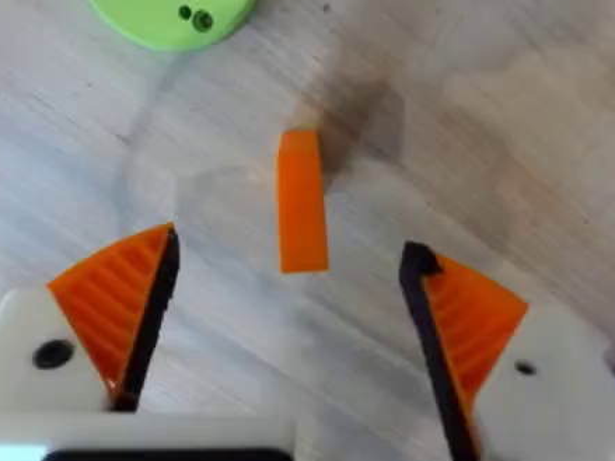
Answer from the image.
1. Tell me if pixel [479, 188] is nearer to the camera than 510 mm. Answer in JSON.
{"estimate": true}
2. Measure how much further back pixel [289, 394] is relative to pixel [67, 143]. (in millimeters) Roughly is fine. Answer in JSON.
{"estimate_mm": 65}
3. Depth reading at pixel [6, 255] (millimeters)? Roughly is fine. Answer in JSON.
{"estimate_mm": 299}
